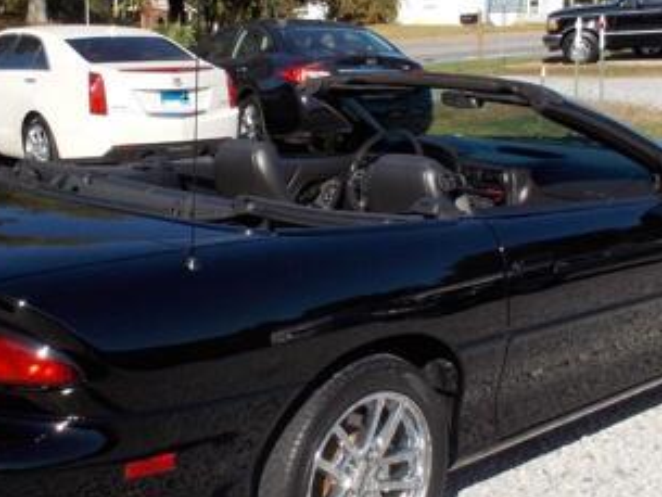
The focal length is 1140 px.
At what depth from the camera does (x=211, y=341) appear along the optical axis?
2.77 meters

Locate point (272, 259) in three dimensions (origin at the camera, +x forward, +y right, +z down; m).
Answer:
(3.01, -0.16, 0.03)

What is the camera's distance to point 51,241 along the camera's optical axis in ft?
9.73

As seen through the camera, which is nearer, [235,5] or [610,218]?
[610,218]

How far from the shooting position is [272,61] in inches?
522

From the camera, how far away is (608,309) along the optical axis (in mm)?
3913

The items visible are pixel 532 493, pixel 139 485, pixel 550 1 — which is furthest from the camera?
pixel 550 1

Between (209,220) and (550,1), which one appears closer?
(209,220)

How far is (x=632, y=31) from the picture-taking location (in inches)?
1019

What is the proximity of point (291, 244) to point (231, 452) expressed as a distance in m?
0.59

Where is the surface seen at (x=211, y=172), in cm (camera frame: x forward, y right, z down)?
(428, -45, -29)

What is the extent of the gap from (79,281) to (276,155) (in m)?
1.39

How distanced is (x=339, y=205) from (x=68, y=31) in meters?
7.02

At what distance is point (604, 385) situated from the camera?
4007mm

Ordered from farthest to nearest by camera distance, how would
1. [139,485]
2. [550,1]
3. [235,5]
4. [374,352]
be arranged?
[550,1] > [235,5] > [374,352] > [139,485]

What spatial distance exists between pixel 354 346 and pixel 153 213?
741 mm

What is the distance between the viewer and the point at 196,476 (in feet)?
9.13

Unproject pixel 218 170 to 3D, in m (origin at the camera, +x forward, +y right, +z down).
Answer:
(4.01, -0.40, -0.28)

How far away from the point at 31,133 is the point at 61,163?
662 centimetres

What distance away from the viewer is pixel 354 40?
1373 centimetres

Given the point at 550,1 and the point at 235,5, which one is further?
the point at 550,1

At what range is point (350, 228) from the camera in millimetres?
3299

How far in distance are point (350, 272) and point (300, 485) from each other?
0.58 meters
